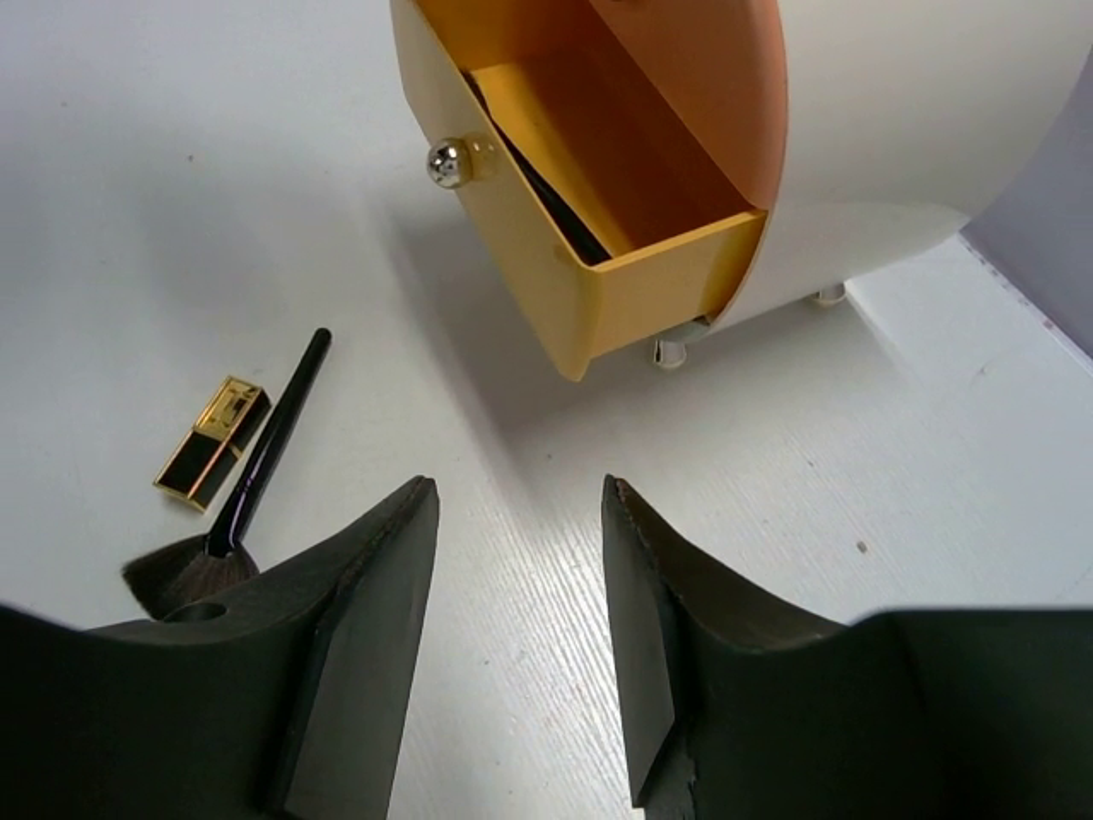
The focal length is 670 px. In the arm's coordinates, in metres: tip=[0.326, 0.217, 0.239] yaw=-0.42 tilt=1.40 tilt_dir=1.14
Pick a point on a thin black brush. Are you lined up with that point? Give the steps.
Thin black brush: at (188, 571)
Where the gripper would land if lowered straight down: (504, 664)
Gap right in the picture ≈ -0.168 m
Gap up in the picture ≈ 0.041 m
Picture right, in the arm's axes = (cos(yaw), sin(yaw)) = (cos(-0.42), sin(-0.42)) = (0.913, -0.408)
Picture up, in the arm's axes = (-sin(yaw), cos(yaw)) = (0.408, 0.913)
Move = gap right × picture right + gap up × picture up = -0.168 × (0.913, -0.408) + 0.041 × (0.408, 0.913) = (-0.137, 0.106) m
Goal = tip + move = (0.326, 0.217) + (-0.137, 0.106) = (0.189, 0.323) m
Distance to move = √((-0.137)² + 0.106²) = 0.173 m
Lined up (within 0.02 m)? 0.173 ≥ 0.02, so no
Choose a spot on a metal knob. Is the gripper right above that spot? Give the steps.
Metal knob: at (450, 158)
Where the gripper would land if lowered straight down: (504, 664)
Gap right in the picture ≈ -0.036 m
Gap up in the picture ≈ 0.196 m
Picture right, in the arm's axes = (cos(yaw), sin(yaw)) = (cos(-0.42), sin(-0.42)) = (0.913, -0.408)
Picture up, in the arm's axes = (-sin(yaw), cos(yaw)) = (0.408, 0.913)
Move = gap right × picture right + gap up × picture up = -0.036 × (0.913, -0.408) + 0.196 × (0.408, 0.913) = (0.047, 0.194) m
Goal = tip + move = (0.326, 0.217) + (0.047, 0.194) = (0.373, 0.411) m
Distance to move = √(0.047² + 0.194²) = 0.200 m
Lined up (within 0.02 m)? 0.200 ≥ 0.02, so no
